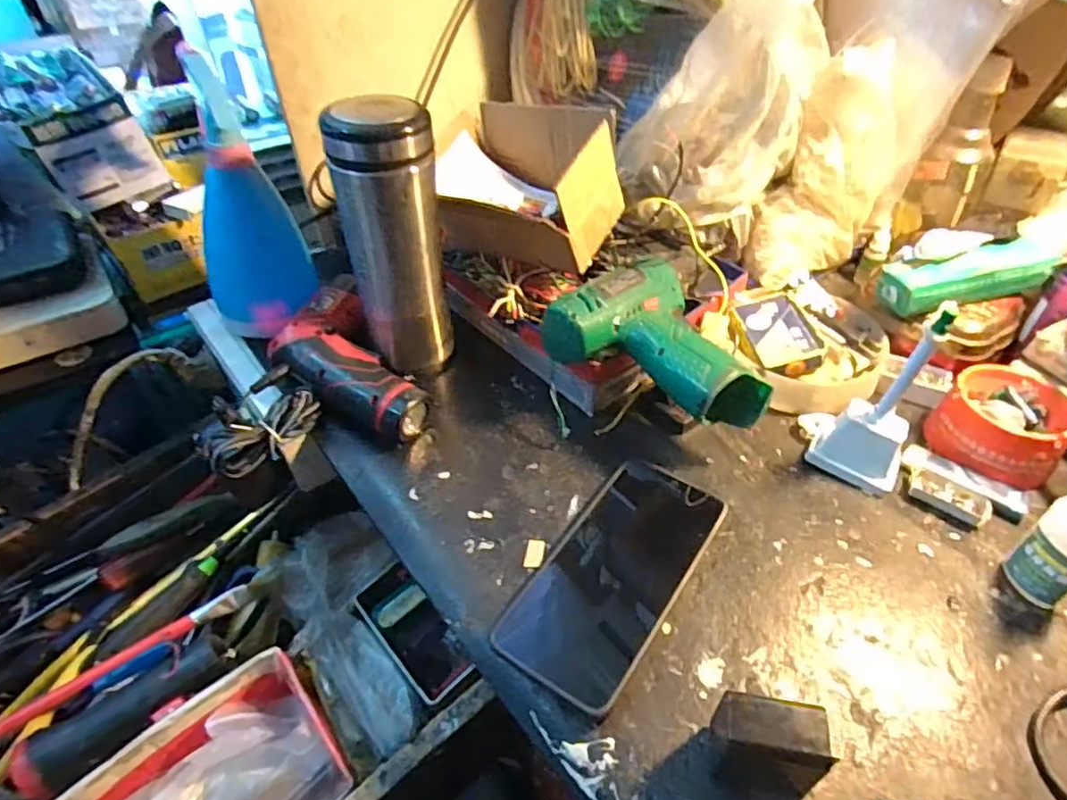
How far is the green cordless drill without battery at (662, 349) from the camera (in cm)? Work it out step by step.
Edge pixels: (547, 307), (769, 400)
Physical size parallel to the image plane ≈ 17.3 cm
Size in the image = √((769 - 547)² + (400 - 307)²) = 241 px
Focal length ≈ 630 px
Depth = focal length · physical size / size in the image = 630 · 17.3 / 241 = 45.2 cm
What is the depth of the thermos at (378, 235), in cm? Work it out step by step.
Edge pixels: (369, 95), (423, 376)
Physical size parallel to the image plane ≈ 21.3 cm
Size in the image = √((423 - 369)² + (376 - 95)²) = 286 px
Depth = focal length · physical size / size in the image = 630 · 21.3 / 286 = 46.9 cm
